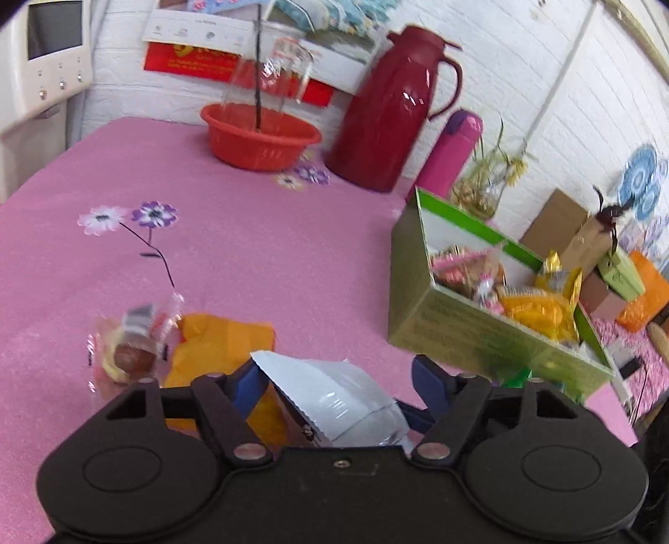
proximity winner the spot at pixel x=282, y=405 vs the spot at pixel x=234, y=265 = spot at pixel x=282, y=405
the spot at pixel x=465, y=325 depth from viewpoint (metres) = 0.229
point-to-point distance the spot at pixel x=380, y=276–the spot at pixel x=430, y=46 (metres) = 0.386
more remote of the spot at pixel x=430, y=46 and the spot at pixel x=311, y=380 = spot at pixel x=430, y=46
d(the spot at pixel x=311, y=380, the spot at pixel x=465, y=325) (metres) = 0.150
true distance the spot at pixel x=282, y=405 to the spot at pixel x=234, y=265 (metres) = 0.141
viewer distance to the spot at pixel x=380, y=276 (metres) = 0.326
